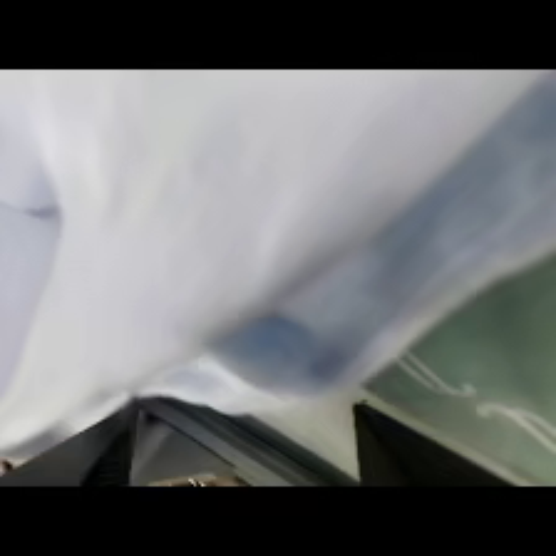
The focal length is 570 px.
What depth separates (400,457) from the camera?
0.155 meters

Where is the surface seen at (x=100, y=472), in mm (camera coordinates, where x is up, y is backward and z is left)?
(-45, -155, 38)

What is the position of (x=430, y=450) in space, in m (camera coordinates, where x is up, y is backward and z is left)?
(-0.038, -0.153, -0.051)

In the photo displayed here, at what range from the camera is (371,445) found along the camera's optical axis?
6.96 inches

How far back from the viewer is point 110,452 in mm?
162

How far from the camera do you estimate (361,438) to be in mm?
186

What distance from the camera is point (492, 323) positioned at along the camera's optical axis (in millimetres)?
132

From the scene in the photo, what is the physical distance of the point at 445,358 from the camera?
0.491 feet

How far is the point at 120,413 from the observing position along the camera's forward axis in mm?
181

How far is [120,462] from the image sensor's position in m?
0.173

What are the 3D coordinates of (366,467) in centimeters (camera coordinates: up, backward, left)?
(-5.1, -18.3, -4.0)

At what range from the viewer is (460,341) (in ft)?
0.466
